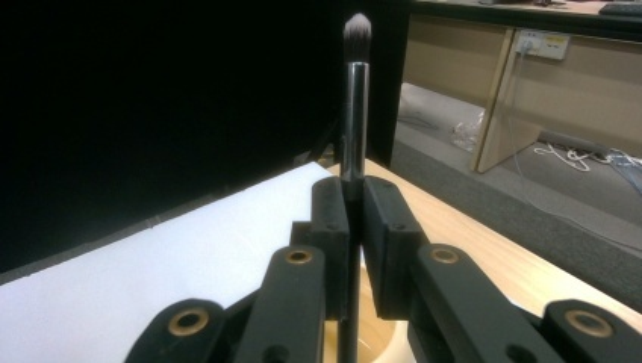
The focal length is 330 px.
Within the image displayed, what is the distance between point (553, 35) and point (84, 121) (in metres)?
1.513

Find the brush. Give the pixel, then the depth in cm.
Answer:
[355, 114], 8.2 cm

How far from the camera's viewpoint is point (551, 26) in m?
1.209

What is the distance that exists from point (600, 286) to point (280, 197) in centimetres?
139.8

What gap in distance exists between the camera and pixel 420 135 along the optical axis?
6.912 feet

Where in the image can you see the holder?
(376, 336)

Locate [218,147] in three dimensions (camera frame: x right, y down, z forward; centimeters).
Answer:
(-22.7, -8.0, 74.1)

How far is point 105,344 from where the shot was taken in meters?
0.280

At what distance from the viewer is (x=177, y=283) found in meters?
0.333

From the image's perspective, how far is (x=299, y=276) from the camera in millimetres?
63

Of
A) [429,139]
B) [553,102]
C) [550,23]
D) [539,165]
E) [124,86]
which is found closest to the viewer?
[124,86]

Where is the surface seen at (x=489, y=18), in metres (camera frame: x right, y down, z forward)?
(0.705, -0.679, 1.349)

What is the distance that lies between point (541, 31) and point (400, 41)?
52.4 cm

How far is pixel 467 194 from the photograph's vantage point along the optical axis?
64.58 inches

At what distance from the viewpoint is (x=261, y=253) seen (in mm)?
365

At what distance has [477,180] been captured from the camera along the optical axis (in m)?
1.667

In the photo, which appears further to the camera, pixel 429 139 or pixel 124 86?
pixel 429 139

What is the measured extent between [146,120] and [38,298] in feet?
1.216

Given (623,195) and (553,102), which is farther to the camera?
(623,195)
